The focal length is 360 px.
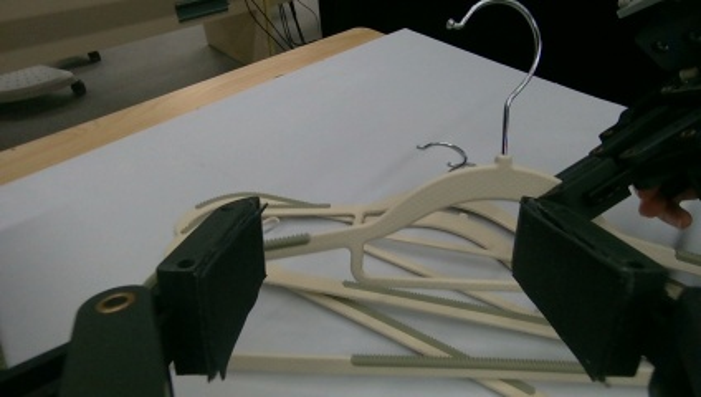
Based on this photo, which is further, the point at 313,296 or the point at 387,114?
the point at 387,114

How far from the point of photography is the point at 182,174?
13.31 inches

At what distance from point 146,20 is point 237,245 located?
148.0 cm

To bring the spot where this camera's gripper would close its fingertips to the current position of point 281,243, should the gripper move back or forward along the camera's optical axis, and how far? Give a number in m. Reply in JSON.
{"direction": "forward", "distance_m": 0.078}

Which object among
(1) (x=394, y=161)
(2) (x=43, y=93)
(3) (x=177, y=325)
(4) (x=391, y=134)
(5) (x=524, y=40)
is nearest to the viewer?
(3) (x=177, y=325)

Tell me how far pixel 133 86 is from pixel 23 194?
5.072 ft

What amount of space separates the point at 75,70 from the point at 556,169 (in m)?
2.09

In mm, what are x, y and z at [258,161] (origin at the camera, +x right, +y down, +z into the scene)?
(-90, -36, 356)

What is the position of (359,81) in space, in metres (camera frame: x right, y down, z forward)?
(0.014, -0.156, 0.481)

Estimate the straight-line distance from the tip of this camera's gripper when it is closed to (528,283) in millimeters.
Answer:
44

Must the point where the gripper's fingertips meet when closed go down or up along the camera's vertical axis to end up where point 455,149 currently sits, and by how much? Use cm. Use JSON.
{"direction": "up", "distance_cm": 5.8}

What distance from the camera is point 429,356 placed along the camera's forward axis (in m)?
0.22

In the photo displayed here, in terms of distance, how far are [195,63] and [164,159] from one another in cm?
167.3

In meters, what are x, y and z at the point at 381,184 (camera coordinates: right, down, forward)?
(0.030, -0.013, 0.339)

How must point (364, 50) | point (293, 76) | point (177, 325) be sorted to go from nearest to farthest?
point (177, 325)
point (293, 76)
point (364, 50)

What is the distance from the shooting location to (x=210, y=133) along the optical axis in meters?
0.39

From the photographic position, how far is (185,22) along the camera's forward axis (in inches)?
52.46

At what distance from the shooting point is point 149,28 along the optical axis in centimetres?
125.9

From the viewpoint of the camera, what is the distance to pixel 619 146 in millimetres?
196

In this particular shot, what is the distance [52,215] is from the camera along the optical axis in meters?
0.29

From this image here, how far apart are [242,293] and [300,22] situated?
6.531ft

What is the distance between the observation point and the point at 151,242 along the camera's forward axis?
0.919ft

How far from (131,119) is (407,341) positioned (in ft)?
1.35

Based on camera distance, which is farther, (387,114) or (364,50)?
(364,50)

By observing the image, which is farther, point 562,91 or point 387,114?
point 562,91

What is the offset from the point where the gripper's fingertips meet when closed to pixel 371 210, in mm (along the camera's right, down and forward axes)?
(8, 5, 196)

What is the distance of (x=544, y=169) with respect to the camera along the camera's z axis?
1.194ft
